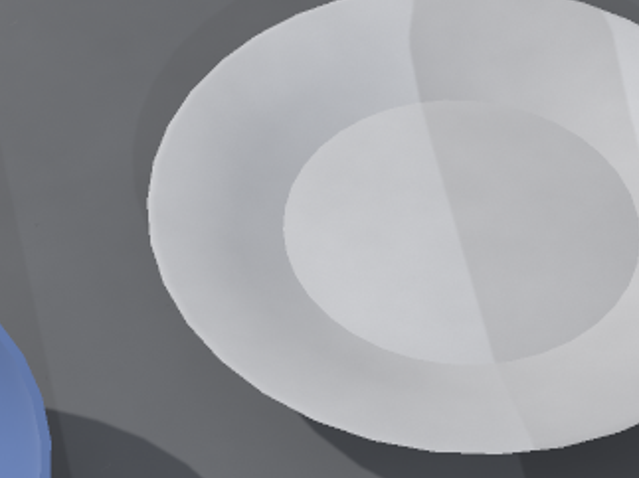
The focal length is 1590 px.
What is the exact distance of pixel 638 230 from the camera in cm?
55.9

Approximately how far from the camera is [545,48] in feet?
1.992

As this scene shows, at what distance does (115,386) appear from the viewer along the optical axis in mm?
522

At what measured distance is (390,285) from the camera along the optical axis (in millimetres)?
544

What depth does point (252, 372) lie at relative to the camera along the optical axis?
49.9 cm

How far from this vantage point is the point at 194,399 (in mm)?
518

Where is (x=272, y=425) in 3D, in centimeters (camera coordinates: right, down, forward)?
(-1.5, 6.0, 51.1)

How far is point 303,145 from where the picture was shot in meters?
0.586

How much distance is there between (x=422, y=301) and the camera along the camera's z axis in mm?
539

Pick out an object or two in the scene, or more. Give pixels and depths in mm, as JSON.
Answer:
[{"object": "plate", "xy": [467, 218], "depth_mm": 564}]
